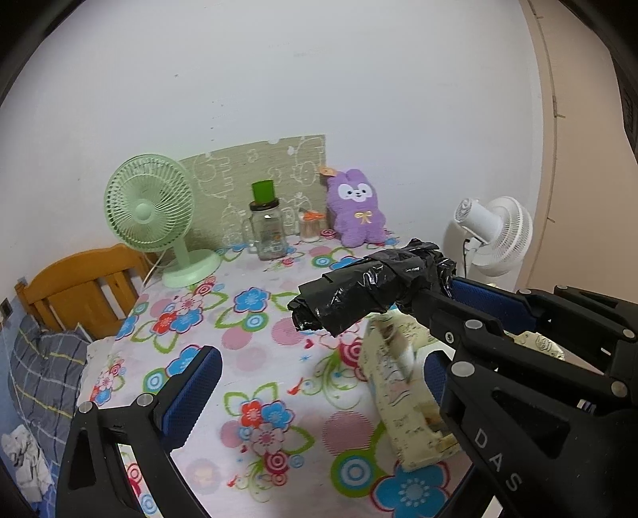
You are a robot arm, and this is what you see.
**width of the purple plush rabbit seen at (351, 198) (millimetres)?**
Roughly 120 mm

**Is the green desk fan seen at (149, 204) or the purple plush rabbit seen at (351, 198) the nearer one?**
The green desk fan

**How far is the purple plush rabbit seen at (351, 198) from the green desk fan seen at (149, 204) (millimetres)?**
Roughly 461 mm

